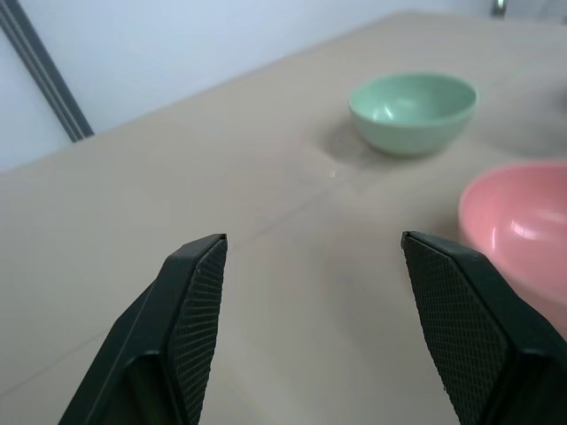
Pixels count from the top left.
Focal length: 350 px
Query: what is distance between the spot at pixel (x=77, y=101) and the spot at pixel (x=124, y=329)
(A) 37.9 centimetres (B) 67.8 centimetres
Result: (B) 67.8 centimetres
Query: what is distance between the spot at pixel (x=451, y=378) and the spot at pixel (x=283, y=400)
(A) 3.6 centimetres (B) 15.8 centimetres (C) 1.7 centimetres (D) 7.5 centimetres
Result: (B) 15.8 centimetres
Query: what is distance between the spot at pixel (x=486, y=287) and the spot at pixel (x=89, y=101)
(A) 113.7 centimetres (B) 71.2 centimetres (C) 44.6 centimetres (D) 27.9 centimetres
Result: (B) 71.2 centimetres
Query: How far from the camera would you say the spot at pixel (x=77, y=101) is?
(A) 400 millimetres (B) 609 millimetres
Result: (B) 609 millimetres
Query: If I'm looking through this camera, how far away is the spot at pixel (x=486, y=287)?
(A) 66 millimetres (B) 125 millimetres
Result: (A) 66 millimetres
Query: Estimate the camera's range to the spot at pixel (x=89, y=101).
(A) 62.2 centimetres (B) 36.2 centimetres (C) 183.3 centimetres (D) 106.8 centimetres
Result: (A) 62.2 centimetres
